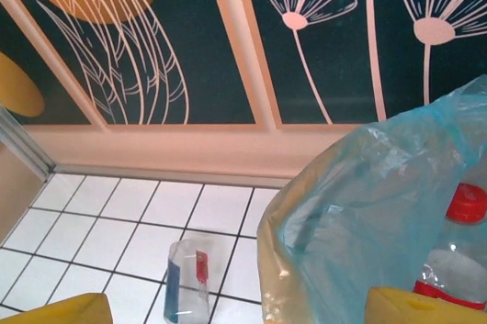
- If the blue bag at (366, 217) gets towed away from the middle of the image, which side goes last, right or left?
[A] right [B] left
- [B]
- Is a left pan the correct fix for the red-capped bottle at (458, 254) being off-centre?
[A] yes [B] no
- [B]
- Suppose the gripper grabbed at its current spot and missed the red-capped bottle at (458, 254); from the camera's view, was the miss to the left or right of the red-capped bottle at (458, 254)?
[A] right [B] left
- [B]
